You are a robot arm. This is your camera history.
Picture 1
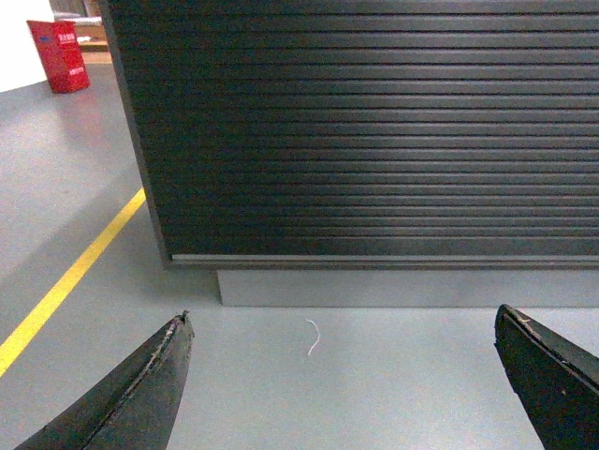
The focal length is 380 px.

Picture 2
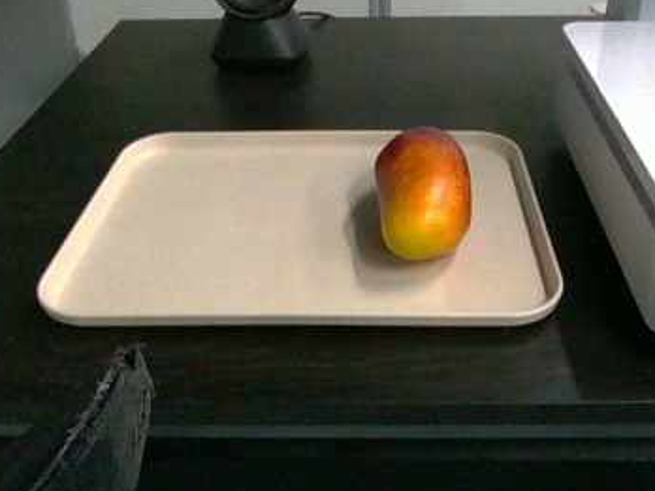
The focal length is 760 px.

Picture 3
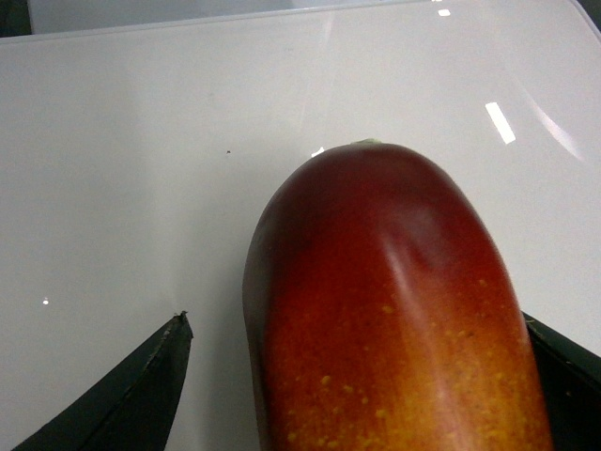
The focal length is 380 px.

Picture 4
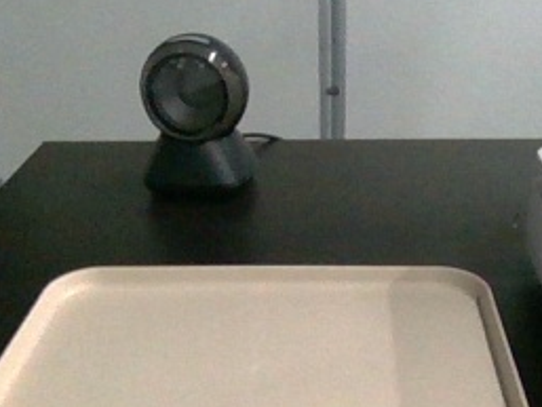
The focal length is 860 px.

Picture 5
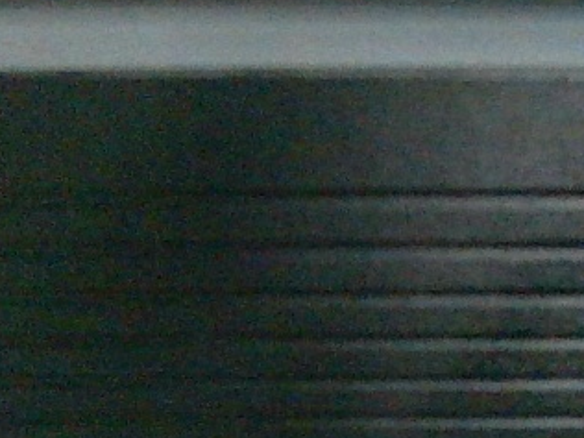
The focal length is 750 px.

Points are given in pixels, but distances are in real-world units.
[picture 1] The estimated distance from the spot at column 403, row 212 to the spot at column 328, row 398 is 37.7 centimeters.
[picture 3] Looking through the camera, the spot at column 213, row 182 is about 13.5 centimeters away.
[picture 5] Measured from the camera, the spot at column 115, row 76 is 27.3 centimeters away.
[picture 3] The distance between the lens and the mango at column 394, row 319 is 6.3 centimeters.
